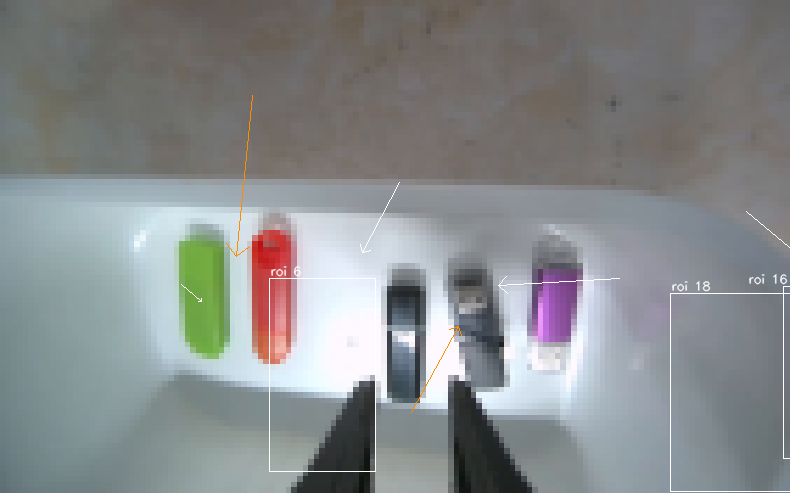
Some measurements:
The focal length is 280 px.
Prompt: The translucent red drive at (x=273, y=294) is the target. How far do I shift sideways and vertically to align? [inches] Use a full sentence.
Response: Lining up the fingers on the translucent red drive at (x=273, y=294) means moving them 2.4 inches to the left and 0.4 inches up.

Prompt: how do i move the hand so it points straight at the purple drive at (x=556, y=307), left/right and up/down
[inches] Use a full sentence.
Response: To center the purple drive at (x=556, y=307) on the tool axis, the gripper moves 2.6 inches to the right and 0.5 inches up.

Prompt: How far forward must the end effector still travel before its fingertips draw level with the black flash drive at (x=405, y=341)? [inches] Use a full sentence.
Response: The forward offset of the black flash drive at (x=405, y=341) from the gripper's fingertips along the approach axis is 1.4 inches.

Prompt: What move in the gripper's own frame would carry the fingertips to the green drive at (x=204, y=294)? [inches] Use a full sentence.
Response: Reaching the green drive at (x=204, y=294) means the fingers travel 3.8 inches to the left, 0.3 inches up and 1.8 inches forward.

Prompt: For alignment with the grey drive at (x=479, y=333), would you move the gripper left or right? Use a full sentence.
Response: Compared with the jaws, the grey drive at (x=479, y=333) is off to the right.

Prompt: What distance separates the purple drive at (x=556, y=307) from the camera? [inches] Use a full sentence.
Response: The purple drive at (x=556, y=307) appears at a camera distance of 4.6 inches.

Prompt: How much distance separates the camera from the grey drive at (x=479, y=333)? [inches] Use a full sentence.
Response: The grey drive at (x=479, y=333) has a depth from the camera of 4.8 inches.

